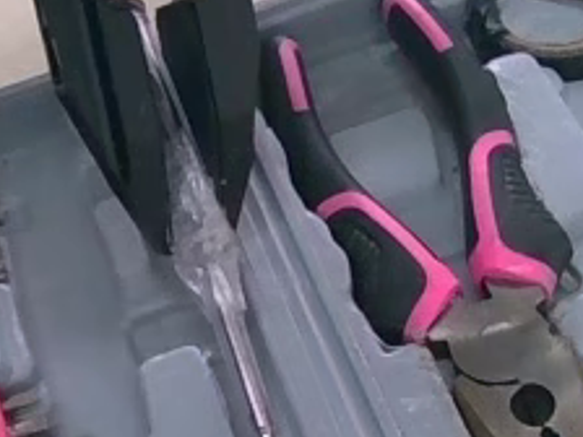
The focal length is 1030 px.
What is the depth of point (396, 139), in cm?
26.5
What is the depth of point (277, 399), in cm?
22.5
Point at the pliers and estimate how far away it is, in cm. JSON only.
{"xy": [529, 409], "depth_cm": 21.5}
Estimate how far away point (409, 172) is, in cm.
25.9
